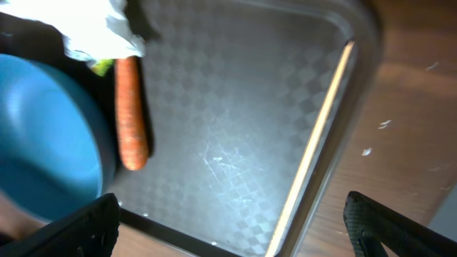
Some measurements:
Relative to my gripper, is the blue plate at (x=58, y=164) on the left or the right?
Left.
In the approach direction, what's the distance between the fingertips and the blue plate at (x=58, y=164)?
Approximately 193 mm.
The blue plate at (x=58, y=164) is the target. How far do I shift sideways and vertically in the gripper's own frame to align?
233 mm left and 107 mm down.
